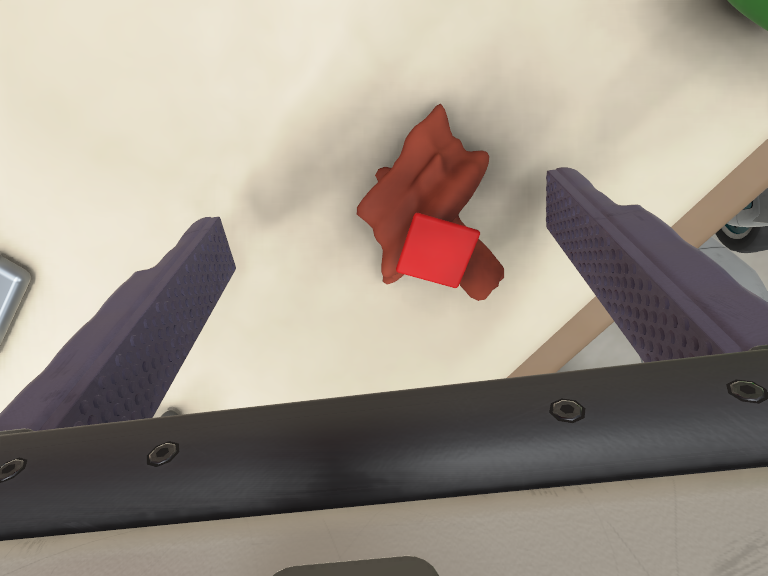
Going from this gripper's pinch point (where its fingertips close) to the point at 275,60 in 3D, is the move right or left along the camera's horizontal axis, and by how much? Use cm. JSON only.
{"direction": "left", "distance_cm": 4.5}

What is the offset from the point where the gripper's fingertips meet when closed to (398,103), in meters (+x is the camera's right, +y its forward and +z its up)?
(0.006, 0.011, 0.051)

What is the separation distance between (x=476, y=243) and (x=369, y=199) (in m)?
0.05

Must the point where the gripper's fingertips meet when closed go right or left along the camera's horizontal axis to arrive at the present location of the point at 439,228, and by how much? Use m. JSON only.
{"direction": "right", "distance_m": 0.021}

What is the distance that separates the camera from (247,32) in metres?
0.21

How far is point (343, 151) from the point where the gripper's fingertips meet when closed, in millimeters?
44

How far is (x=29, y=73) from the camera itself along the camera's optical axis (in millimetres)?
218

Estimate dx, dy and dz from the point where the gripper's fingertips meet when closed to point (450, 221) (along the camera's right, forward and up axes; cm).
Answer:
(2.6, -0.3, 0.0)

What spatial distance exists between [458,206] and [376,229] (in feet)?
0.12

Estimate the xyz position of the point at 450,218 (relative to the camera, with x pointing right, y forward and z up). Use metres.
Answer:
(0.026, 0.202, 0.027)

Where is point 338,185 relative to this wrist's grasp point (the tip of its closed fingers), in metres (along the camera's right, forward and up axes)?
(-0.021, 0.029, 0.020)

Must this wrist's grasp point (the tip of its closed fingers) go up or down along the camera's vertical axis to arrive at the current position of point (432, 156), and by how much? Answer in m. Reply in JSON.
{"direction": "up", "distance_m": 0.026}

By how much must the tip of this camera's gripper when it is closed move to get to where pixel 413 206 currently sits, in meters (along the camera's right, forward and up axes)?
(0.012, 0.003, 0.007)

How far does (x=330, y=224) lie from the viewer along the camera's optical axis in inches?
9.61

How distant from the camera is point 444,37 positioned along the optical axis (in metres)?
0.20

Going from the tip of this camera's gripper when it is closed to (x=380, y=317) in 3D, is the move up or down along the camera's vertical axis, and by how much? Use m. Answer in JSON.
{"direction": "down", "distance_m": 0.042}

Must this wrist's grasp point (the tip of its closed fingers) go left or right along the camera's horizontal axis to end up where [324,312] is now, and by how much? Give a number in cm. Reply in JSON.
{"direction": "left", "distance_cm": 3.1}

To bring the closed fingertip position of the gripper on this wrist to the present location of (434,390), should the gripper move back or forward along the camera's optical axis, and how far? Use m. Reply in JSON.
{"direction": "back", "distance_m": 0.128}

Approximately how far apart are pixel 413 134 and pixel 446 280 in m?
0.06

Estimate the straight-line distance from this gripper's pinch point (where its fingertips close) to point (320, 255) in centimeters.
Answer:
5.6
